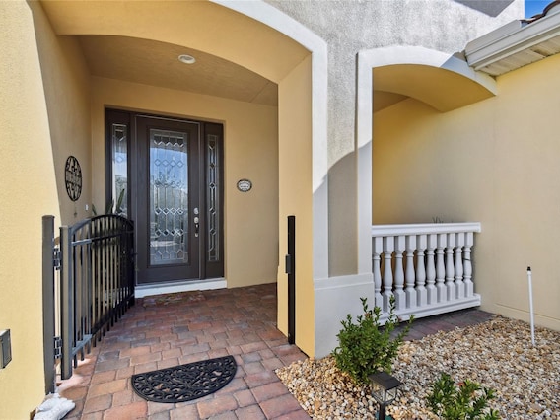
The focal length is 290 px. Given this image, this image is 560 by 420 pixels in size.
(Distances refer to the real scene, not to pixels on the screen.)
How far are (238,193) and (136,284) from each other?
203 centimetres

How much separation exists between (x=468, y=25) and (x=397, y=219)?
266 centimetres

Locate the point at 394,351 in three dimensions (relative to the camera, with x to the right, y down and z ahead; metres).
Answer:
(0.79, 0.97, 2.01)

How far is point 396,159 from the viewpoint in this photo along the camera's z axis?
474cm

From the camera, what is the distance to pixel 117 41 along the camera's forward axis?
313 centimetres

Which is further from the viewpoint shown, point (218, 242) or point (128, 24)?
point (218, 242)

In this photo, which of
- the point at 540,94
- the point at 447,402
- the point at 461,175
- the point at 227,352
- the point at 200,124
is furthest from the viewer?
the point at 200,124

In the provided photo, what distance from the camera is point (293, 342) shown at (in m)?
2.71

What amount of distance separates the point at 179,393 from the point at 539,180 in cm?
389

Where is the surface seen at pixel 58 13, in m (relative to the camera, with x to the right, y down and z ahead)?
(-1.62, -1.44, 2.15)

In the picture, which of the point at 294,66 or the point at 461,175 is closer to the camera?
the point at 294,66

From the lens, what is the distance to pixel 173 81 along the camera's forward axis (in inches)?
161

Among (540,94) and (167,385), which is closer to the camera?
(167,385)

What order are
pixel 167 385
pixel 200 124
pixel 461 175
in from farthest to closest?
pixel 200 124
pixel 461 175
pixel 167 385

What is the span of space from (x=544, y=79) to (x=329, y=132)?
7.93 ft

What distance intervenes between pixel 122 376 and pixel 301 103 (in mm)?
2631

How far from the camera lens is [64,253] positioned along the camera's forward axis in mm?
2116

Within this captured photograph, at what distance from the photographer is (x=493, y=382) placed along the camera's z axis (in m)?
2.14

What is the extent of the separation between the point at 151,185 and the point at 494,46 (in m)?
4.55

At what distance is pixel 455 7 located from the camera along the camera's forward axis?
3.20 m

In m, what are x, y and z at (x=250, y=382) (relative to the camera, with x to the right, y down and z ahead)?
(-0.21, 1.25, 2.13)

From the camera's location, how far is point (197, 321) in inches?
128

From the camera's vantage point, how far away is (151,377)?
218 cm
